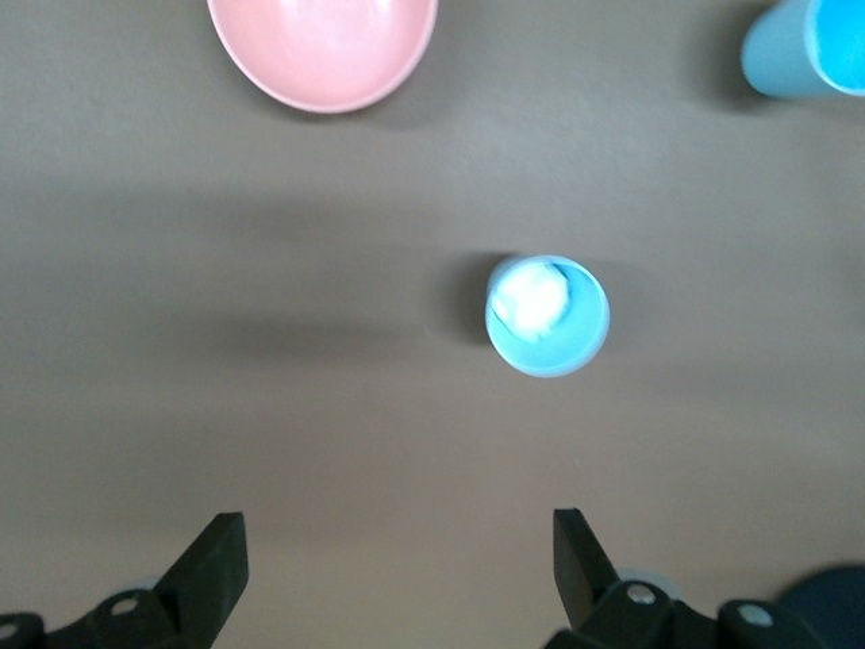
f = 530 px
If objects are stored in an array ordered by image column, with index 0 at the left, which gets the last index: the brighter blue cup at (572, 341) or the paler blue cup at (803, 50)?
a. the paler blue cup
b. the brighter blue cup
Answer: a
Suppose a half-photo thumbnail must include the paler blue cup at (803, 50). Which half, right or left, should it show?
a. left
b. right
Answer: b
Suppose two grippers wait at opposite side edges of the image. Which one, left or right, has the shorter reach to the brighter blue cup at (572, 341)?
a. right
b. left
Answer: a
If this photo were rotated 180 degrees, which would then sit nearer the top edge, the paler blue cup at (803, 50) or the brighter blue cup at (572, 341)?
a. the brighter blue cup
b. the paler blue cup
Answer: a
